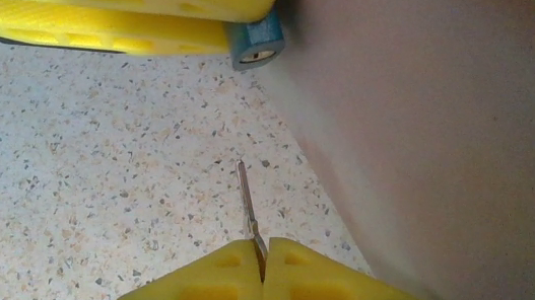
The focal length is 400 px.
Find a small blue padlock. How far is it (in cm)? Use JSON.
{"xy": [258, 49], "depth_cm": 8.2}
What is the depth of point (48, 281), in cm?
18.1
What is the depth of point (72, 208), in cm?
19.5
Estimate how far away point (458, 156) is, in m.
0.057
